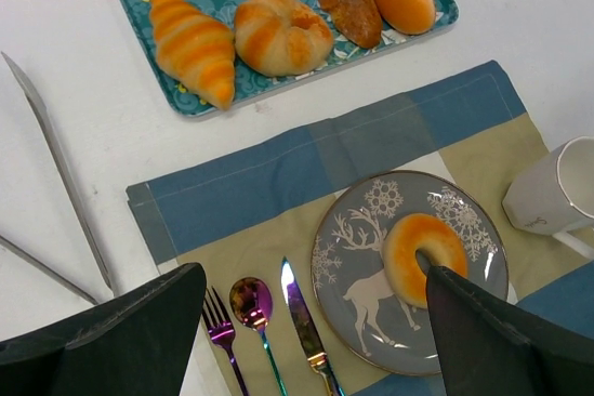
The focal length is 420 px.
Q: If I pad the canvas so the smooth round bun at pixel x=425, y=234 ends up centred, which side needs the extra padding, right or left?
A: right
Q: If this image were projected onto a see-through screen, is the smooth round bun at pixel x=425, y=234 on the left or right for viewers on the projector's side?
A: right
